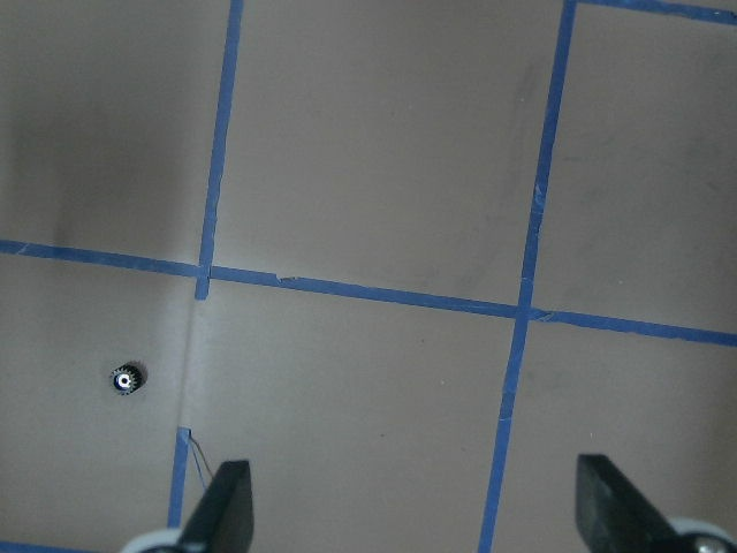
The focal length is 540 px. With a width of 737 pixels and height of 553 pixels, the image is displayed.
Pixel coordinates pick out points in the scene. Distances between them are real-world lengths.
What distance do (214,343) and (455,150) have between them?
0.772ft

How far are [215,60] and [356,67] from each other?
0.10m

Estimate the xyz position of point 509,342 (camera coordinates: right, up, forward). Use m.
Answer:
(0.107, -0.051, 0.413)

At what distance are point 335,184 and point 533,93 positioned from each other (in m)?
0.16

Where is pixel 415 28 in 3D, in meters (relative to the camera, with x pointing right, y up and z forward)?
(0.033, 0.184, 0.396)

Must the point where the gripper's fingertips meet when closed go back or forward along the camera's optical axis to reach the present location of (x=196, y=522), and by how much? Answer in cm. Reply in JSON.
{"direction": "back", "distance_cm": 4.7}

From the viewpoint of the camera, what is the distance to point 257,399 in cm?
41.6

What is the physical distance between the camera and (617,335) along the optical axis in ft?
1.35

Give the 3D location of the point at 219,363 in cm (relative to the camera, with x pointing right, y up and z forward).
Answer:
(-11.7, -6.7, 41.3)

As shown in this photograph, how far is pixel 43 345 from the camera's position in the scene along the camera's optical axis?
0.41 m

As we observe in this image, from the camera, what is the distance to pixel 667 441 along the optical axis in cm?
41.9

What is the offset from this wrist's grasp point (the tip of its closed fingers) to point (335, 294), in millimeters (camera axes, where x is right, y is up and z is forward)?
(-39, 44, 249)

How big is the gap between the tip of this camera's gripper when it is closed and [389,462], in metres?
0.27

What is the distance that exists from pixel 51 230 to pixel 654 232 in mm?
459

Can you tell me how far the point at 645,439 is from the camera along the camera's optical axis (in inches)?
16.50

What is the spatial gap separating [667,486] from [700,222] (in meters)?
0.21

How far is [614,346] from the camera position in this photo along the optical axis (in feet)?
1.36

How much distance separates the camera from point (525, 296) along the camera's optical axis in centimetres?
41.1

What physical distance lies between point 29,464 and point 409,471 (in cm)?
29.9

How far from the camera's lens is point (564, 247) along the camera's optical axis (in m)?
0.41

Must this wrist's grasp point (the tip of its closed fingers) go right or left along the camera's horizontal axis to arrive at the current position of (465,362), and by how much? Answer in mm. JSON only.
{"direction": "right", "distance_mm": 62}

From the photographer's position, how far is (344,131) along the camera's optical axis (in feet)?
1.32
